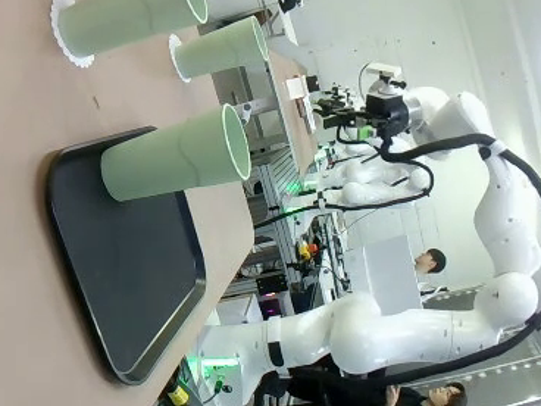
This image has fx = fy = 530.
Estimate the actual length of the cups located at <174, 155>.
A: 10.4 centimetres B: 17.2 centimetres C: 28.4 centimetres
B
